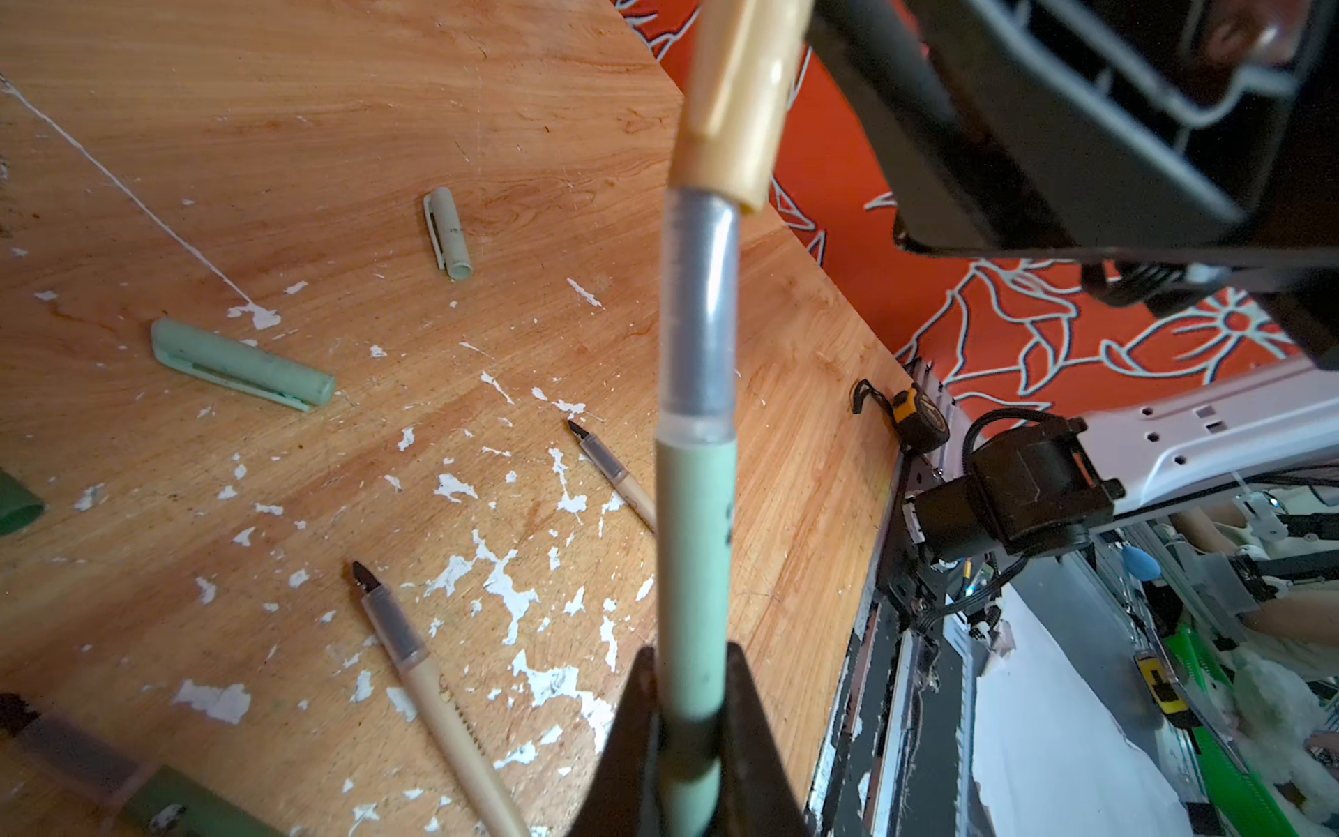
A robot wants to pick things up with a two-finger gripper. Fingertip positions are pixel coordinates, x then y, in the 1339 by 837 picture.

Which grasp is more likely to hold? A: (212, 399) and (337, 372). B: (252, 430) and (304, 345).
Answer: B

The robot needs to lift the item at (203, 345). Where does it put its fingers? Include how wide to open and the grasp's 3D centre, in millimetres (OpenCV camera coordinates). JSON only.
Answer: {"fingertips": [[116, 315], [358, 415]], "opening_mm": 83, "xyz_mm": [-177, -12, 192]}

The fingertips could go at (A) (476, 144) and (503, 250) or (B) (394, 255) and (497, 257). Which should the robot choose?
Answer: B

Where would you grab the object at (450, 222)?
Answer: [[407, 232], [475, 240]]

